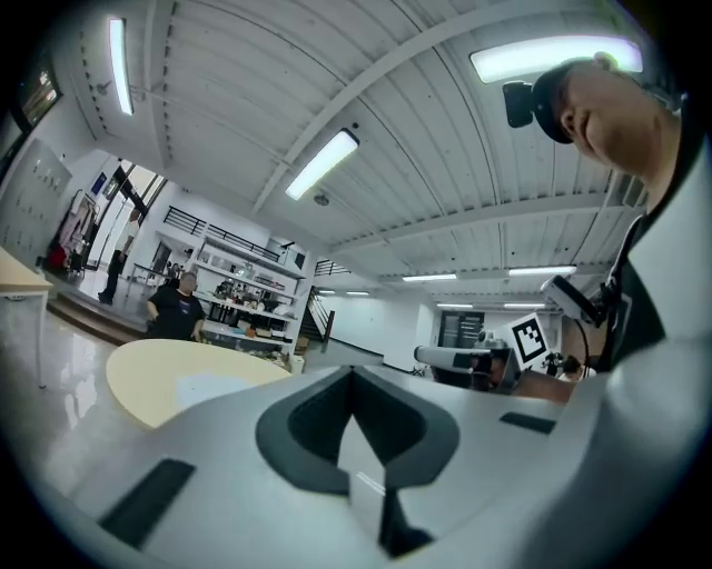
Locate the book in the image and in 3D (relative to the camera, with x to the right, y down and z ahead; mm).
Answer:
(213,386), at (-603, 435, 528)

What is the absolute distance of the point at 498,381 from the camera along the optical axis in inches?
6.13

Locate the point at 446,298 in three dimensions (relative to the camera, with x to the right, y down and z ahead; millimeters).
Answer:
(3125, 441, 5207)

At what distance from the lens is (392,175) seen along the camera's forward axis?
1.720m

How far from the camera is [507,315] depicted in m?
4.719

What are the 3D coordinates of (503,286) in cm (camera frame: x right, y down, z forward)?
(401.0, 2.3, 362.0)

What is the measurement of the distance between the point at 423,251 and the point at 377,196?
1667 mm

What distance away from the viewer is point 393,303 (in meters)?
5.639

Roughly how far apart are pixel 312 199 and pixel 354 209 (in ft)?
2.290

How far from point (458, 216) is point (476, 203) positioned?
28.3 centimetres

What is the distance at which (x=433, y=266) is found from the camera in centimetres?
374.9

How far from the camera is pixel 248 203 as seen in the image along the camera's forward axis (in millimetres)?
2705

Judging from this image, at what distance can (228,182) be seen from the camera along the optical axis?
2.233 m

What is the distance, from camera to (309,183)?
165.7cm

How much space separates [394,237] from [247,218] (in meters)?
2.730

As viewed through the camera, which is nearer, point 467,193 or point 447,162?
point 447,162

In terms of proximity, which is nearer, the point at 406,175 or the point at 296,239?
the point at 406,175

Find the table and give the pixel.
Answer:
(146,372)

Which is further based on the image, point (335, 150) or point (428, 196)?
point (428, 196)
